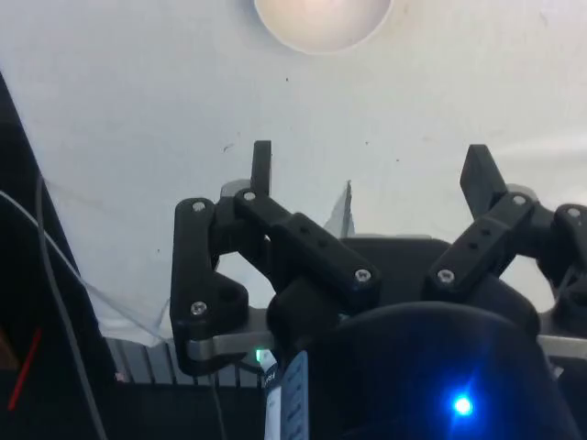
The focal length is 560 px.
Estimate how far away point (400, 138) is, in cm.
63.3
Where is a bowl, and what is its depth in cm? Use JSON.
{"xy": [324, 23], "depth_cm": 51.1}
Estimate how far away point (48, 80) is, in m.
0.594
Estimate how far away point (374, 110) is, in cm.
60.7
